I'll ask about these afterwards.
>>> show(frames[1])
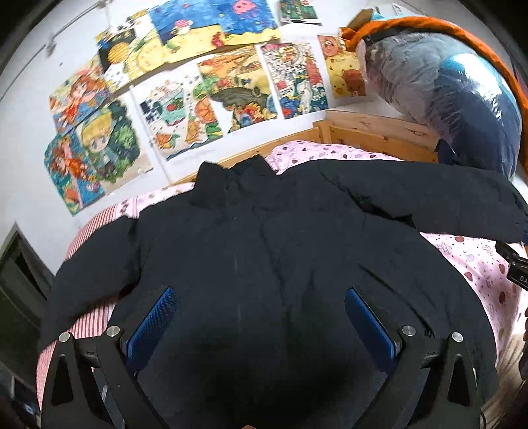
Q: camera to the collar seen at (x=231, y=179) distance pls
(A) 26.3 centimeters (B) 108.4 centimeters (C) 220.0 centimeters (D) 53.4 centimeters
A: (D)
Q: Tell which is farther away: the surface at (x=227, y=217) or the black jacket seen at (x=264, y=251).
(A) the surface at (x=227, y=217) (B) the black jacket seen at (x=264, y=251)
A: (A)
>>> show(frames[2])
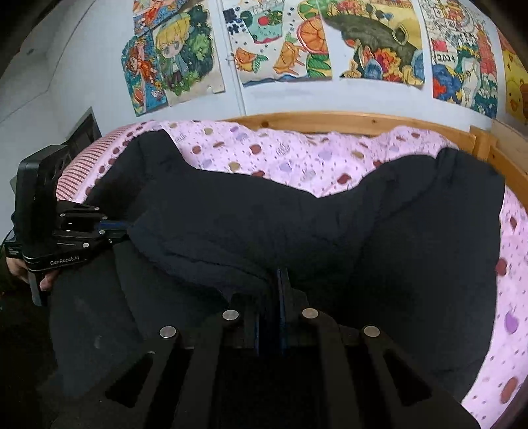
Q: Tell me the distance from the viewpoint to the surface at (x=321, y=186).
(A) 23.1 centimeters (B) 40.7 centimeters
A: (A)
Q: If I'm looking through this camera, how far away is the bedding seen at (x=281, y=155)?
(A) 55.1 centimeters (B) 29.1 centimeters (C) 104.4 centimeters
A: (B)
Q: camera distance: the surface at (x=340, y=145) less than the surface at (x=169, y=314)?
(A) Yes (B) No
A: (B)
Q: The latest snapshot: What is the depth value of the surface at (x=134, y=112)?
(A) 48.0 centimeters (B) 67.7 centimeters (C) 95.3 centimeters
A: (B)
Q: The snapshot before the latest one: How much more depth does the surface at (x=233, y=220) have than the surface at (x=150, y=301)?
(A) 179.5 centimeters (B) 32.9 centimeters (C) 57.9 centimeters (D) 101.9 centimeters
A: (B)
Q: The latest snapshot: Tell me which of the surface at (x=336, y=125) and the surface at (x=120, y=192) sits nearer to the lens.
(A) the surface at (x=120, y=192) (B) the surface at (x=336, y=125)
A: (A)
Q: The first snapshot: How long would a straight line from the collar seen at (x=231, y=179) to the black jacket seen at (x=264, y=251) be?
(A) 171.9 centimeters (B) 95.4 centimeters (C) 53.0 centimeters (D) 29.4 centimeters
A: (D)
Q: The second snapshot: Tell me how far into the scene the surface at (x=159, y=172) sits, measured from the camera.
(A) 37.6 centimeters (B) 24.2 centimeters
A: (B)
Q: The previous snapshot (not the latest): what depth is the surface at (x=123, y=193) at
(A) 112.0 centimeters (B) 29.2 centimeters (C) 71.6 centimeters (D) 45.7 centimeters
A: (C)
